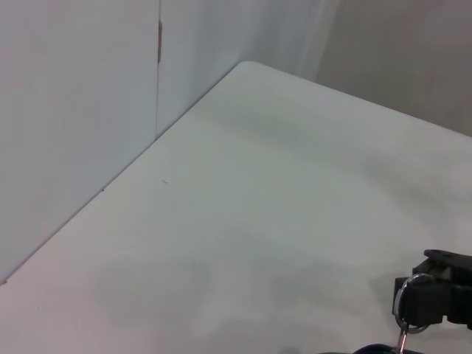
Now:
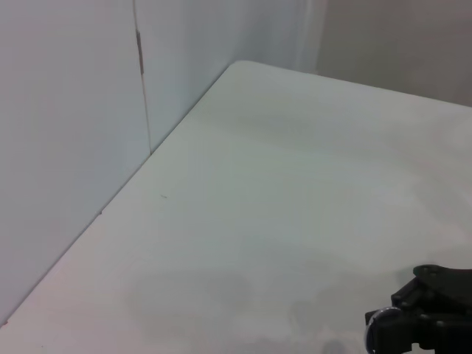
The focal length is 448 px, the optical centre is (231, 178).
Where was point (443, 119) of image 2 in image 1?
[433, 140]
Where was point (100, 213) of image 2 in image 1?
[102, 190]
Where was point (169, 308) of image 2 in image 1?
[161, 286]
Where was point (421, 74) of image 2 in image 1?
[416, 95]
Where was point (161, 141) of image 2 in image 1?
[165, 129]
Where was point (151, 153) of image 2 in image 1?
[155, 139]
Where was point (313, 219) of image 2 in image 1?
[303, 219]
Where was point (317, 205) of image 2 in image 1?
[308, 206]
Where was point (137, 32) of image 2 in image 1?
[160, 22]
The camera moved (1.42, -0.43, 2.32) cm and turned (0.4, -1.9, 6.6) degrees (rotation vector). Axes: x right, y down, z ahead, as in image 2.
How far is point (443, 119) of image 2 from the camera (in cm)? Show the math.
Match in image 1: (433, 140)
Lens distortion: small
With the camera's turn undone = (433, 140) rotated by (-0.4, 1.9, -6.6) degrees = (445, 118)
Disparity in x = 445 − 443 = 2 px, too small to triangulate
Estimated depth ≈ 59.7 cm
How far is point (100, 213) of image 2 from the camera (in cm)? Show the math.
Match in image 1: (102, 190)
Lens distortion: small
With the camera's turn undone = (102, 190) rotated by (-0.4, 1.9, -6.6) degrees = (120, 207)
Disparity in x = 120 − 100 = 20 px
Pixels from centre = 120 − 231 = -111 px
Depth = (focal length × move right − pixels from centre × move ahead) ÷ disparity = (448 × 1.42 − (-111) × 2.32) ÷ 20 = (636.16 − (-257.52)) ÷ 20 = 893.68 ÷ 20 = 44.7 cm
